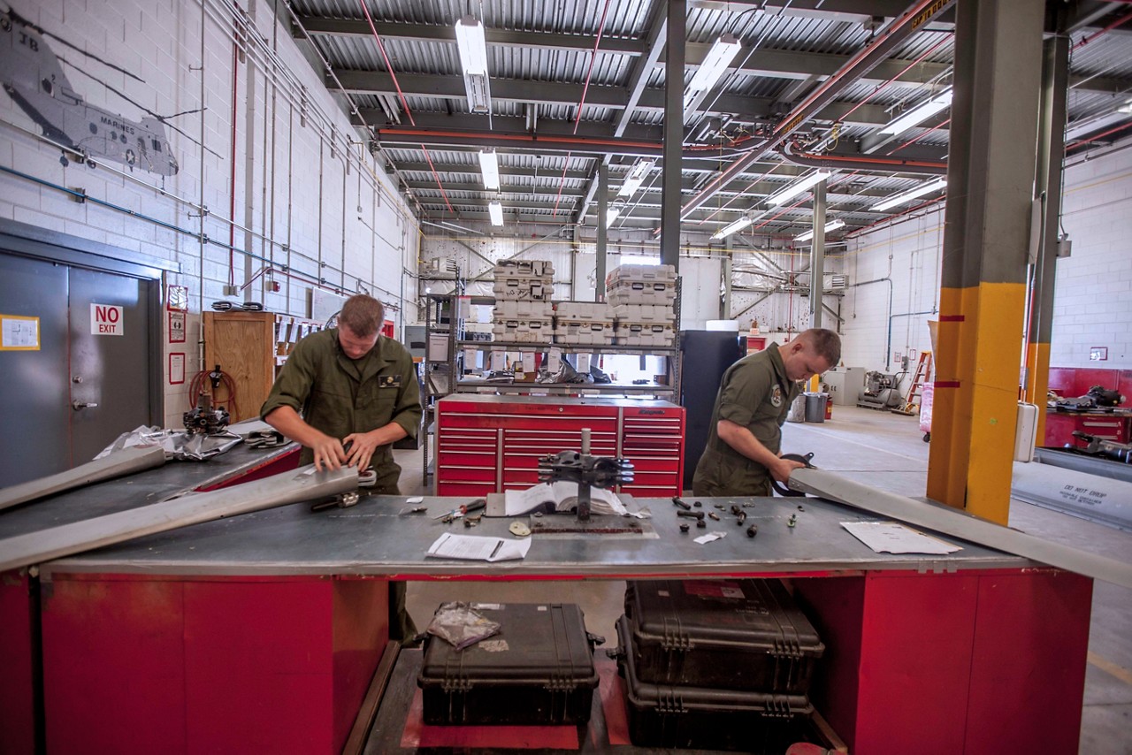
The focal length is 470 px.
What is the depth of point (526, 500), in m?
1.81
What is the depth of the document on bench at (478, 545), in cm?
141.1
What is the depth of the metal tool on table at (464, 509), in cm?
175.0
